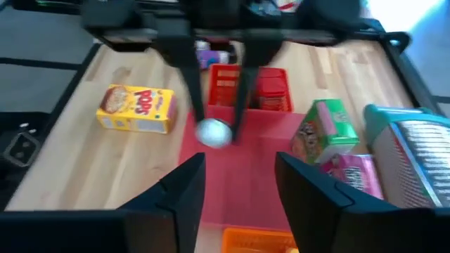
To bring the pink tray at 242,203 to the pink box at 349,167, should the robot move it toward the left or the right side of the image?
right
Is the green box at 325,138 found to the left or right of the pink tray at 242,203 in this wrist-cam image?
right
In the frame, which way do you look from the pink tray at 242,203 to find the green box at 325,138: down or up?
up
